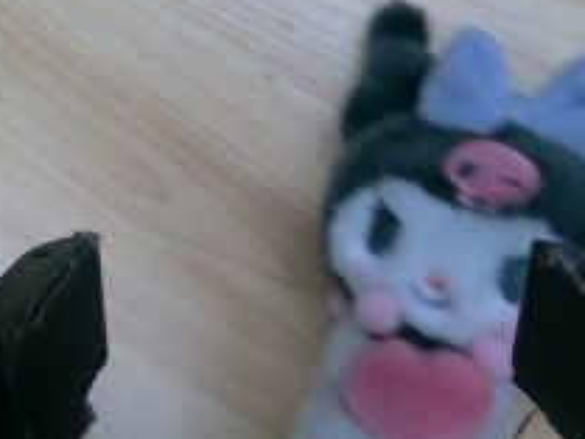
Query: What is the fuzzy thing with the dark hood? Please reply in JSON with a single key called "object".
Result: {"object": "plush toy"}
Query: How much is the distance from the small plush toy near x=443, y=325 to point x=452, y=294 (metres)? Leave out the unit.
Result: 0.007
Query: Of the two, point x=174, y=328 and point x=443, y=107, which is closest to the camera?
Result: point x=443, y=107
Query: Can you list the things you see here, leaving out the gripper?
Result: A plush toy, a wooden surface
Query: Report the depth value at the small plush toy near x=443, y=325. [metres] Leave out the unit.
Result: 0.135
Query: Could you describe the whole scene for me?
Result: A soft character toy with a white face, a dark hood, a purple bow and a pink heart lies on a light wood-grain surface. The dark tips of a gripper show at the left and right edges, and the picture is somewhat blurry.
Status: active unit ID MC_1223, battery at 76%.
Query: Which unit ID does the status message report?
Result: The status message reports unit ID MC_1223.
